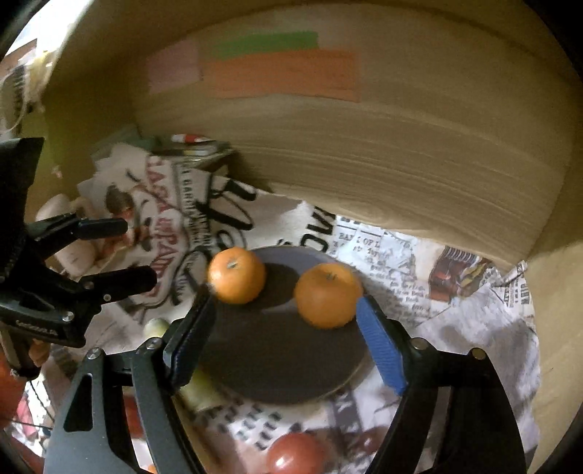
[request] Tell me which of the spot at pixel x=415, y=84 and the spot at pixel x=409, y=121 sits nearer to the lens. Answer in JSON.
[reply] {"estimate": "spot at pixel x=415, y=84"}
[request] When you look at this photo, can you tell me which of the two, the spot at pixel x=457, y=224 or the spot at pixel x=348, y=79, is positioned farther away from the camera that took it? Answer in JSON.
[reply] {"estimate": "spot at pixel x=457, y=224"}
[request] Along the viewing direction, how far away is the spot at pixel x=140, y=233? Answer in mm. Answer in JSON.
[reply] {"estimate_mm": 320}
[request] I'd like the distance from the camera to the spot at pixel x=341, y=133. Answer in mm. Answer in JSON.
[reply] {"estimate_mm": 252}
[request] Work out how far the spot at pixel x=231, y=365 is from the camera's viewpoint. Answer in mm. Answer in JSON.
[reply] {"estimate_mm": 189}
[request] Estimate the true distance between the spot at pixel x=140, y=233 and the spot at pixel x=231, y=365. Answer in mm. Answer in JSON.
[reply] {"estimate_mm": 267}
[request] How much is the distance from the spot at pixel x=341, y=133 to the spot at pixel x=409, y=121? Answer in mm. Answer in JSON.
[reply] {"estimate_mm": 87}
